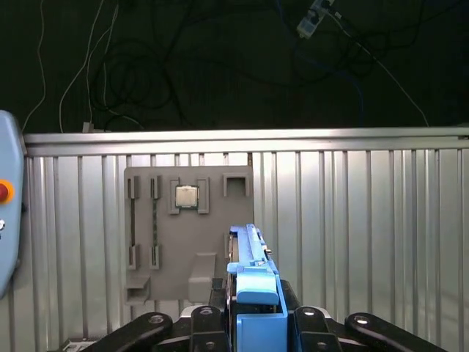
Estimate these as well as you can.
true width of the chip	33 millimeters
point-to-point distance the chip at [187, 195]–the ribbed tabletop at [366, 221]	301 millimeters
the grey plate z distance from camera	468 millimeters
